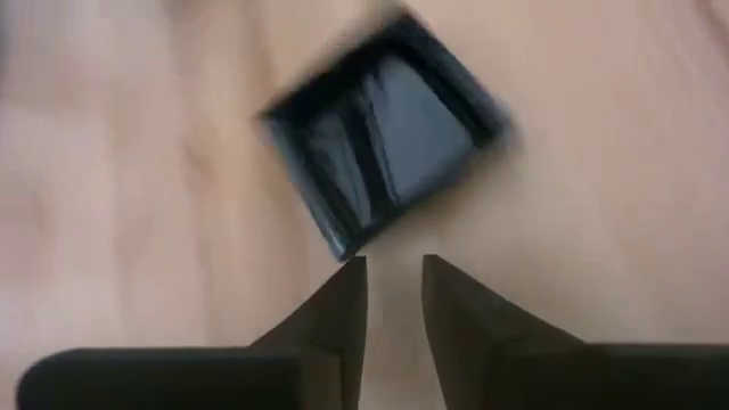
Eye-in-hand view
The gripper tips — how far from the square black plate at (378, 129)? I need it in centimetres.

4.6 cm.

